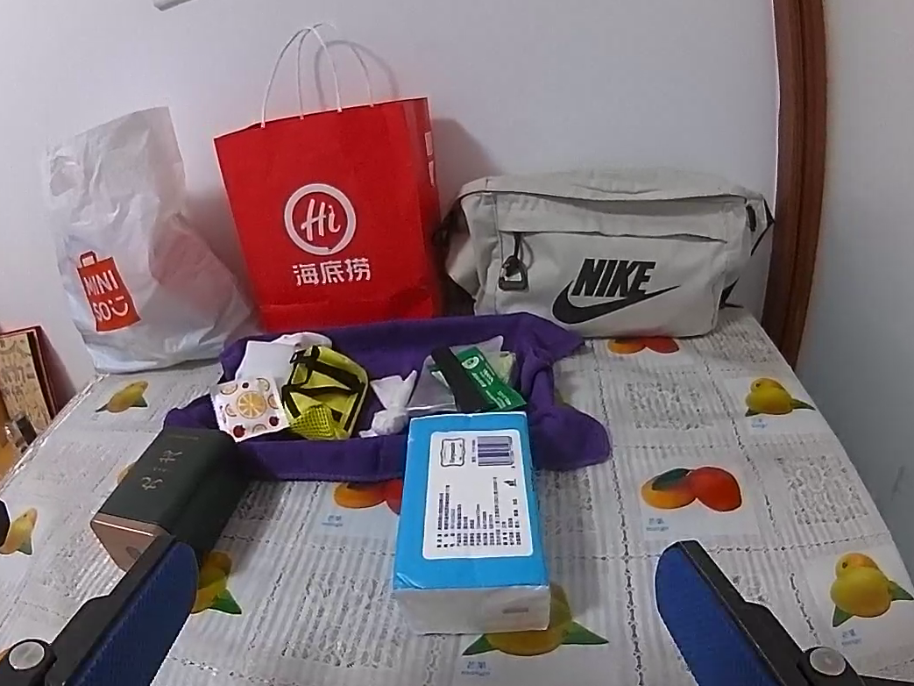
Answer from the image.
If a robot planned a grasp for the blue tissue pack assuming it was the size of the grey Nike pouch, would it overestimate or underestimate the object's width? overestimate
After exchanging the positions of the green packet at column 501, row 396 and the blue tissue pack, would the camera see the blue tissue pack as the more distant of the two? yes
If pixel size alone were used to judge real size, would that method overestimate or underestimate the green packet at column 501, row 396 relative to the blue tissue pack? underestimate
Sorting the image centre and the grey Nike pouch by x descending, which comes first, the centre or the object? the object
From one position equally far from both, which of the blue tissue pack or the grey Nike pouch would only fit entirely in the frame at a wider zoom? the grey Nike pouch
